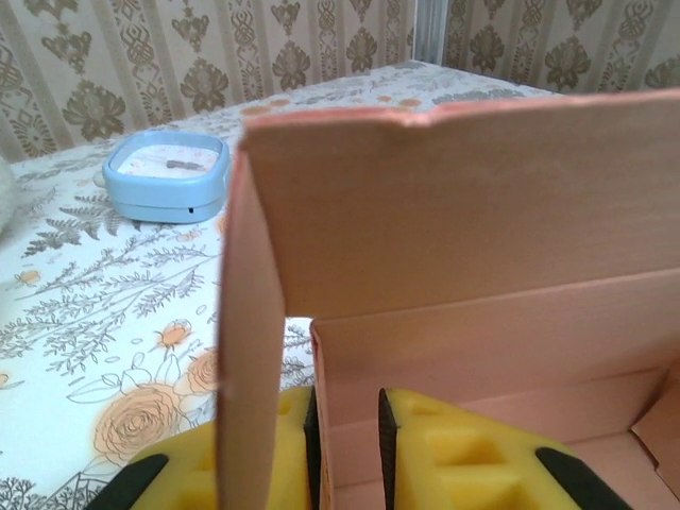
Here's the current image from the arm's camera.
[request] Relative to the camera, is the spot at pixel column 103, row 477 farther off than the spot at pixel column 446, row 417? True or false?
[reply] True
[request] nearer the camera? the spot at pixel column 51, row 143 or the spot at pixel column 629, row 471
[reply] The spot at pixel column 629, row 471
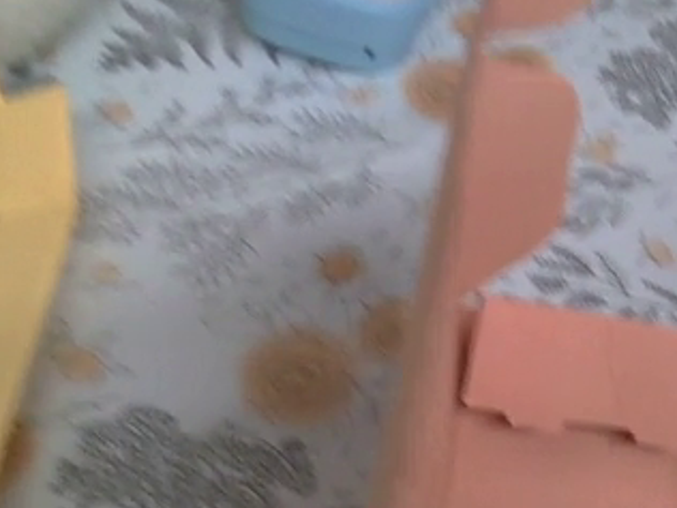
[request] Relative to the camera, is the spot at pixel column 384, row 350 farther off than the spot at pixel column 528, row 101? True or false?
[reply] True
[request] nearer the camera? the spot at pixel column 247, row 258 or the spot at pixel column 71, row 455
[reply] The spot at pixel column 71, row 455
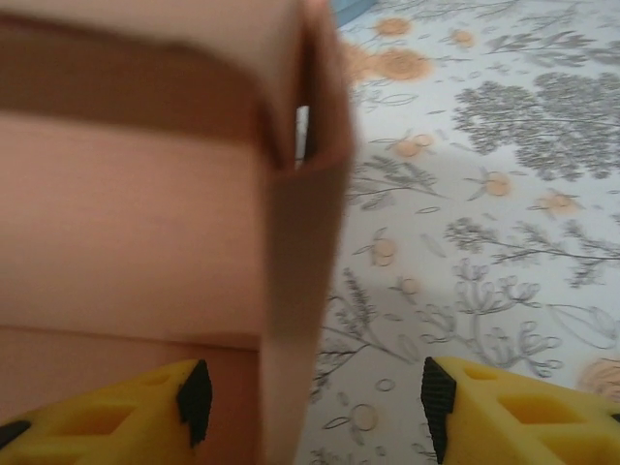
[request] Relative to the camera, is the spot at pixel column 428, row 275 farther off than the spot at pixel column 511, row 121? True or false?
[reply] False
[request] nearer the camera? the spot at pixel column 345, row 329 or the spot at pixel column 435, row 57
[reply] The spot at pixel column 345, row 329
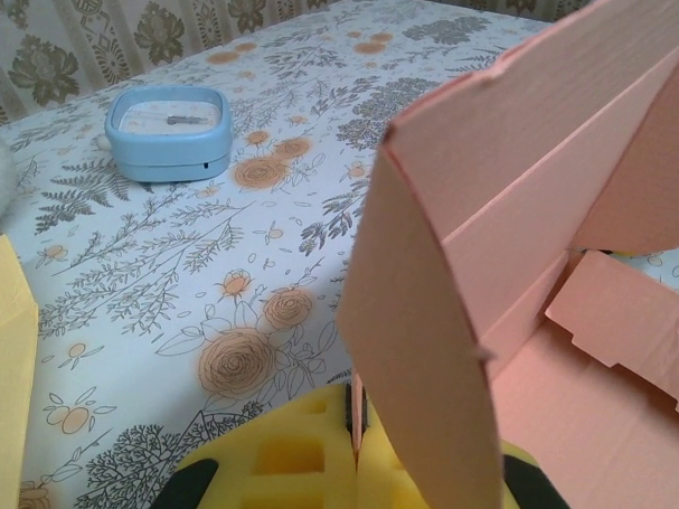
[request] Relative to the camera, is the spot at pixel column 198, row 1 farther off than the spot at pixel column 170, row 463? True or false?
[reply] True
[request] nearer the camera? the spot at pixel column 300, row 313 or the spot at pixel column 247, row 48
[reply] The spot at pixel column 300, row 313
